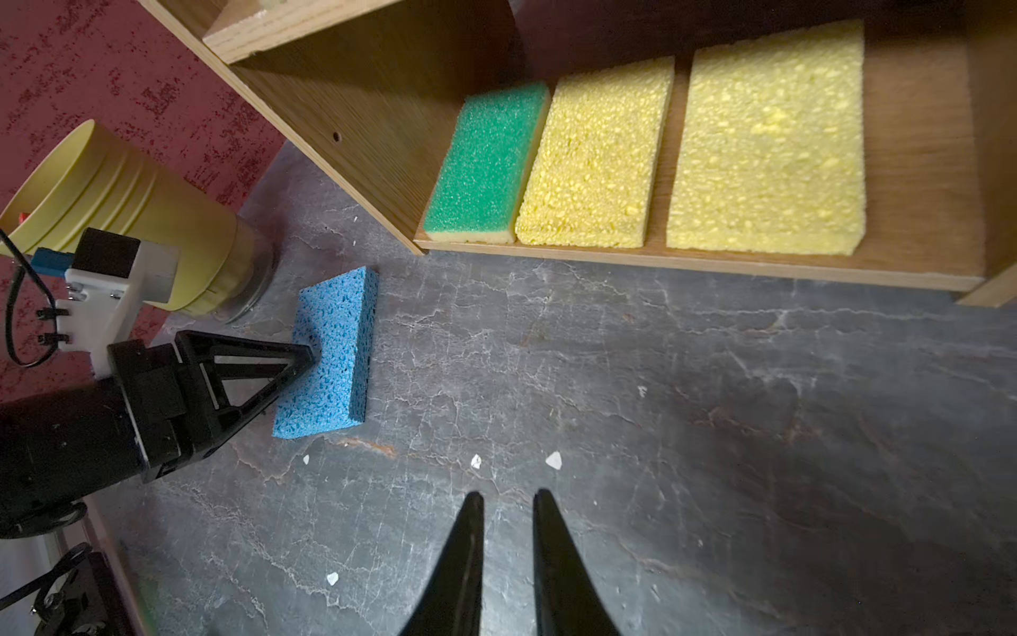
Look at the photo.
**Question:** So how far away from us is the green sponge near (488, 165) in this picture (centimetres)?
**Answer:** 24.8 centimetres

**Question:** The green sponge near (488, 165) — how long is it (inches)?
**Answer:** 4.6 inches

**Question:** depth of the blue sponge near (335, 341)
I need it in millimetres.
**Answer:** 281 millimetres

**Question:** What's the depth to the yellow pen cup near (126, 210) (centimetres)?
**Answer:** 27.7 centimetres

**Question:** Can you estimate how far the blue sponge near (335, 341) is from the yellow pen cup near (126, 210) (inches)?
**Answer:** 7.4 inches

